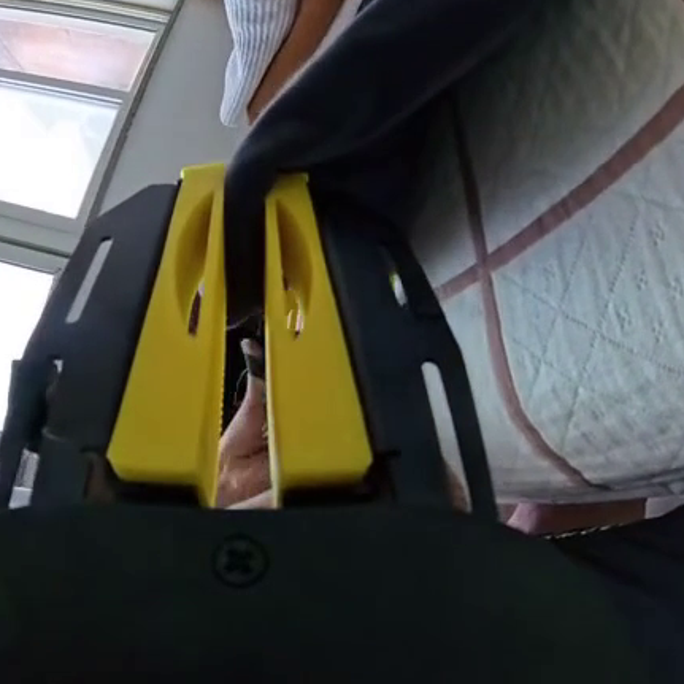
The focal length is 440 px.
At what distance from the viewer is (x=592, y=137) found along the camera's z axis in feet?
0.596

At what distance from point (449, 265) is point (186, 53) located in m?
1.683

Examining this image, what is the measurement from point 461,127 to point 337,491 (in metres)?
0.281

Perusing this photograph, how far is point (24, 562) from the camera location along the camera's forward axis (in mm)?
44

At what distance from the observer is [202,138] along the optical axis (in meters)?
1.362

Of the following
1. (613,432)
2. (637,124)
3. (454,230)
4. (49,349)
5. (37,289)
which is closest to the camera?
(49,349)

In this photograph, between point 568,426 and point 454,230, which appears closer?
point 568,426

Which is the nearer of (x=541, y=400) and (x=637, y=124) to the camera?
(x=637, y=124)

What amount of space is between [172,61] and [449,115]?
5.226 ft

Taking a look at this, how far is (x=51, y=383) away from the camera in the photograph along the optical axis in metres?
0.066

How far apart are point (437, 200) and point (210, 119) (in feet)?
4.528

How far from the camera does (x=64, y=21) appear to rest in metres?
1.482

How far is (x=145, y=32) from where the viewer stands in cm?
164.0

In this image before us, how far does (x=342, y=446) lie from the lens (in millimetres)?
70

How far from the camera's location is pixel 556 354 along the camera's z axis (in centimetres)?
21.4

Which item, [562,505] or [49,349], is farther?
[562,505]

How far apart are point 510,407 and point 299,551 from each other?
221 mm

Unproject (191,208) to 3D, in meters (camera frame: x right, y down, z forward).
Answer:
(-0.034, -0.030, 0.094)

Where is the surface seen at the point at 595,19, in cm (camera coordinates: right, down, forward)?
(13.6, -14.5, 16.6)

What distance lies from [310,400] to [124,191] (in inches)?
56.21

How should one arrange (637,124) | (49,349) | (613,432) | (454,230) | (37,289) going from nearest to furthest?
(49,349) → (637,124) → (613,432) → (454,230) → (37,289)

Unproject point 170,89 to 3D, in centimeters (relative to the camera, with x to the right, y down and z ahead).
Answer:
(-61.4, -91.1, 135.9)

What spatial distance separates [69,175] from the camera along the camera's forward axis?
4.341ft
